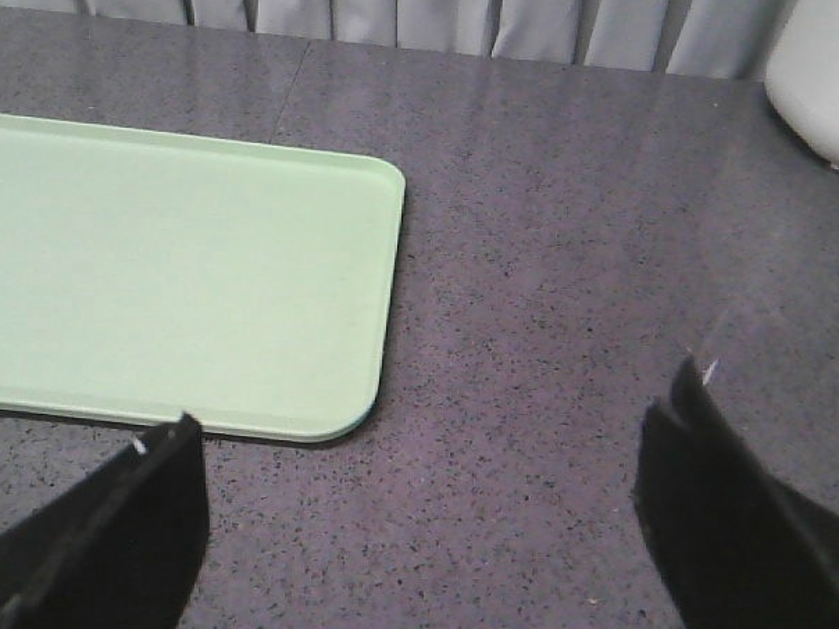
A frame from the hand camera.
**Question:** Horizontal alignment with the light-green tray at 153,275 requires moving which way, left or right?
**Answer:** Left

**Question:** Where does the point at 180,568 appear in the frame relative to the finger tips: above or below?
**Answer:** Below

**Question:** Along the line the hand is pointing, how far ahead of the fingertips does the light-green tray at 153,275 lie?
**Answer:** 295 millimetres

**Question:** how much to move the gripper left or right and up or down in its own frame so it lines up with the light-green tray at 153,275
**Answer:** 157 millimetres left, 74 millimetres down

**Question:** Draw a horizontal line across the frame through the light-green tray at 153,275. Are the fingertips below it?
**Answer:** Yes

